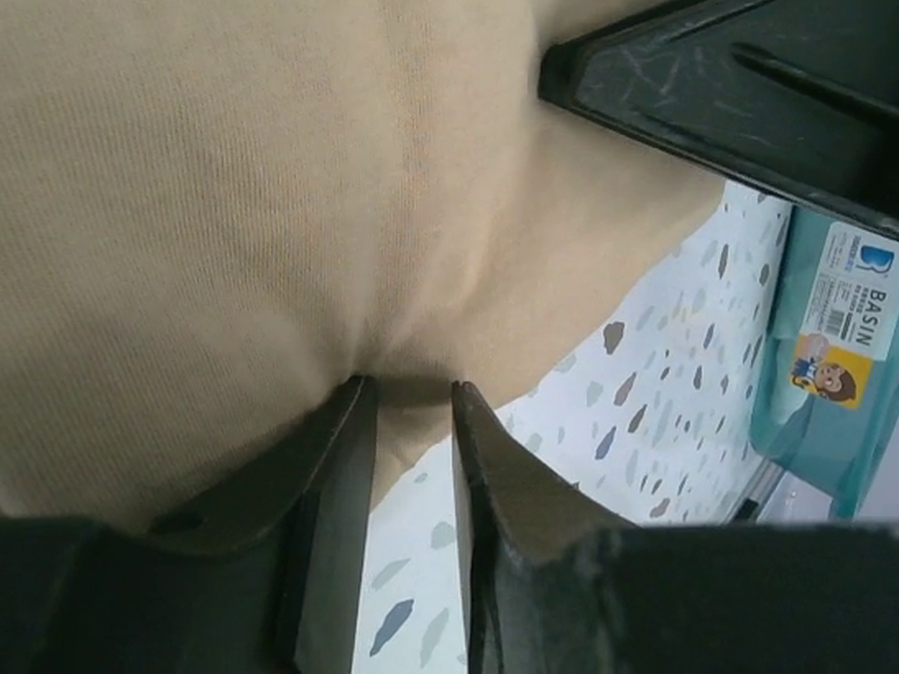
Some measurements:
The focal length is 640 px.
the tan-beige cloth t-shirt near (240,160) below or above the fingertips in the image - Above.
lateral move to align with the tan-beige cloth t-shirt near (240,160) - 2.3 centimetres to the left.
